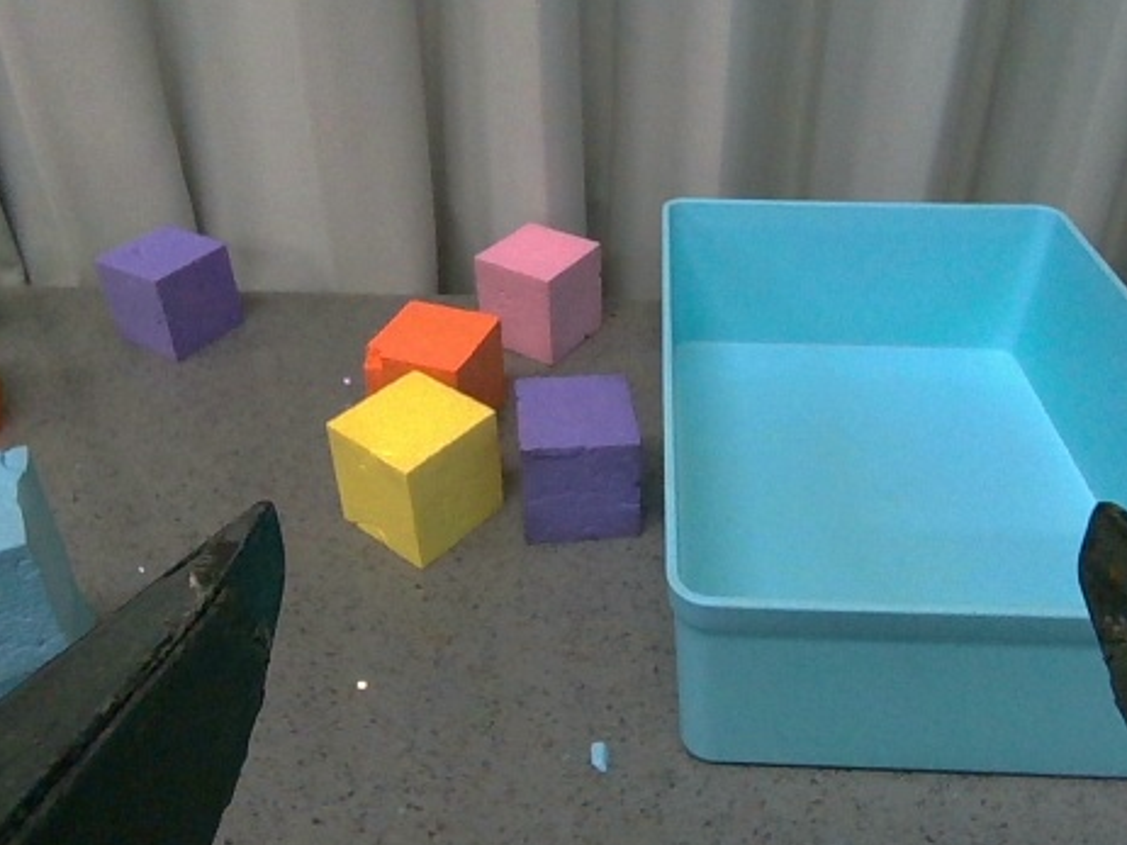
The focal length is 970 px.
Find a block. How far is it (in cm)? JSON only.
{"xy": [417, 451], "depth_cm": 45.3}
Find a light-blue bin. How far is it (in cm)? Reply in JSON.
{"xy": [909, 390], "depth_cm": 59.8}
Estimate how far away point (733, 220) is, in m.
0.612
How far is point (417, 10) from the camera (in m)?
0.638
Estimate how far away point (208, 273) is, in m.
0.645
